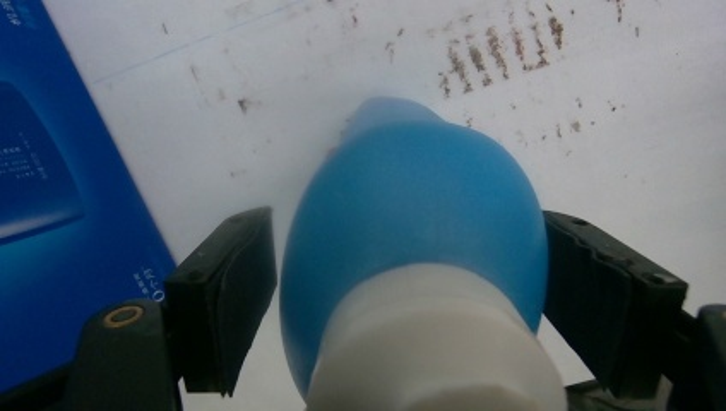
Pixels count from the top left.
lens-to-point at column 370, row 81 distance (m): 0.212
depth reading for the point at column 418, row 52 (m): 0.207
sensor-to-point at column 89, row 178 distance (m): 0.196
